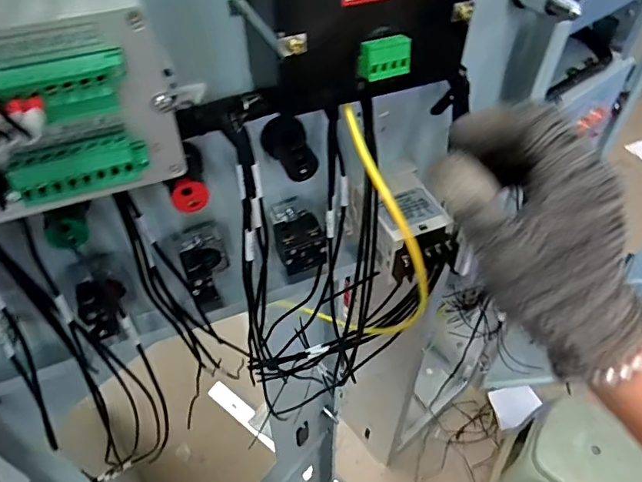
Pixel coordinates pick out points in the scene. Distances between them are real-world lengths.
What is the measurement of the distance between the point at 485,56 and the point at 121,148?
0.852 feet

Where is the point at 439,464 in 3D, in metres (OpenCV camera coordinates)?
(0.433, 0.822, 1.782)

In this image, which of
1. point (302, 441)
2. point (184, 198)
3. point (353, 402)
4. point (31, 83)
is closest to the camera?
point (31, 83)

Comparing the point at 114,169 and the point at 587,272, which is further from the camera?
the point at 587,272

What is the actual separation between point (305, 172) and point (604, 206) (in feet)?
0.502

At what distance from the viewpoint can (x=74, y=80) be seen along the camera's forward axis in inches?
5.88

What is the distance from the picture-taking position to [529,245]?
21.6cm

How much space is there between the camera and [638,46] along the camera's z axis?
90.8cm

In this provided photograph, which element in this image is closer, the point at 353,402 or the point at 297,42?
the point at 297,42

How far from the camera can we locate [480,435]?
1743 millimetres

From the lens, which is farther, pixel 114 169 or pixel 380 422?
pixel 380 422

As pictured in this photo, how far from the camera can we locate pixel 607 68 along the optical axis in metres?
0.892

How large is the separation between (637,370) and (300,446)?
0.959 metres

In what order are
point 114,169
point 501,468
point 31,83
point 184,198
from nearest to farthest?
point 31,83, point 114,169, point 184,198, point 501,468

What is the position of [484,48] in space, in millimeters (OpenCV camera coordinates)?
(110, -130, 327)

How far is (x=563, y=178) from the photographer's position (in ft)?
0.722

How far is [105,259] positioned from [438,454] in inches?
69.60

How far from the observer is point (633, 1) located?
2.808 feet

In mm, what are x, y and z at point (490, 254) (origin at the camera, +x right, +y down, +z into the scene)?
(78, 6, 223)

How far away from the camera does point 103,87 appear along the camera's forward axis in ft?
0.508

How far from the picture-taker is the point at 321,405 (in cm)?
106.9

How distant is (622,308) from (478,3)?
206 mm

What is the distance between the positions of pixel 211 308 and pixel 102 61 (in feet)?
0.790
